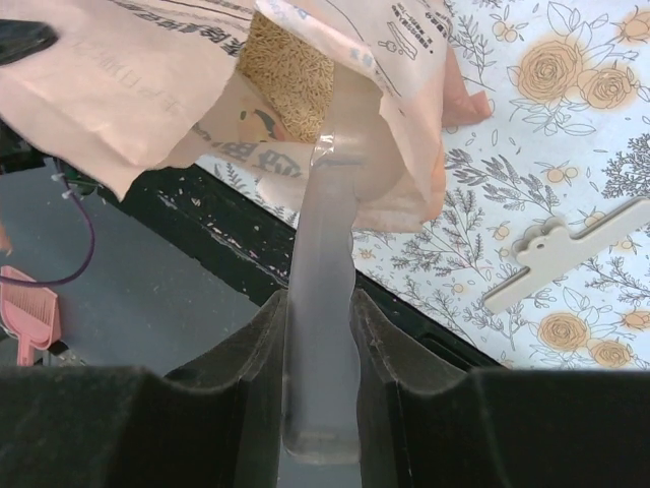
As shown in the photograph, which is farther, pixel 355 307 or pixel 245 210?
pixel 245 210

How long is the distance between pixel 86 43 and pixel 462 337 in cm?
37.5

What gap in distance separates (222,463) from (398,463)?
2.7cm

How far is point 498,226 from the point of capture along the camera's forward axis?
345mm

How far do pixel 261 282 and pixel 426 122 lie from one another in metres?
0.342

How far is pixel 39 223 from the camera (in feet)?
2.113

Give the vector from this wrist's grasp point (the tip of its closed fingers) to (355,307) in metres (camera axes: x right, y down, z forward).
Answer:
(0.011, -0.001, -0.025)

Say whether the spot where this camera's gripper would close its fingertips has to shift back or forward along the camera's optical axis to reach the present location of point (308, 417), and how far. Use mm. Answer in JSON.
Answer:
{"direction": "back", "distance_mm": 34}

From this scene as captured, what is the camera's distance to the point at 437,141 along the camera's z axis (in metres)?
0.185

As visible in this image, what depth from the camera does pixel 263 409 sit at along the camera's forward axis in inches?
3.11

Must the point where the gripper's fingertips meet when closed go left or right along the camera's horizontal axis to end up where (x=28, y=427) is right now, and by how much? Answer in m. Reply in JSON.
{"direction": "left", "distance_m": 0.022}

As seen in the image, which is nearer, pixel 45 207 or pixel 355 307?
pixel 355 307

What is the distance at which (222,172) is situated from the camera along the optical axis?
44.7 centimetres

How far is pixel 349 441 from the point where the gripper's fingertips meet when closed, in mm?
51

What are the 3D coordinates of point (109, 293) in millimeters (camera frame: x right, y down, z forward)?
(-345, 71, 632)

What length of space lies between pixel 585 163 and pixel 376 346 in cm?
29.5

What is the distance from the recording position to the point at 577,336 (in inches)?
13.81

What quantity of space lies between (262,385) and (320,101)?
0.277 metres

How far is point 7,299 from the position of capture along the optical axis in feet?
2.462

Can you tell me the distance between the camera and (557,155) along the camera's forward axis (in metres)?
0.307

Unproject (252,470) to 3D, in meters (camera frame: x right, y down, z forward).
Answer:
(-0.013, 0.040, 0.071)

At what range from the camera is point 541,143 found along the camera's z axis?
0.309 metres

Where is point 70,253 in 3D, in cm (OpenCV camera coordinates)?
(-41.1, 0.8, 63.8)

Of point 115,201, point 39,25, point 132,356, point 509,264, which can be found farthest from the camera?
point 132,356

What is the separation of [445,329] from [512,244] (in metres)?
0.113

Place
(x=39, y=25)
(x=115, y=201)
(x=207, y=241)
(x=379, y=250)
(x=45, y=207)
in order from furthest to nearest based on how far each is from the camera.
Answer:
(x=45, y=207)
(x=115, y=201)
(x=207, y=241)
(x=379, y=250)
(x=39, y=25)

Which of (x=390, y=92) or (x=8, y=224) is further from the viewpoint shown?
(x=8, y=224)
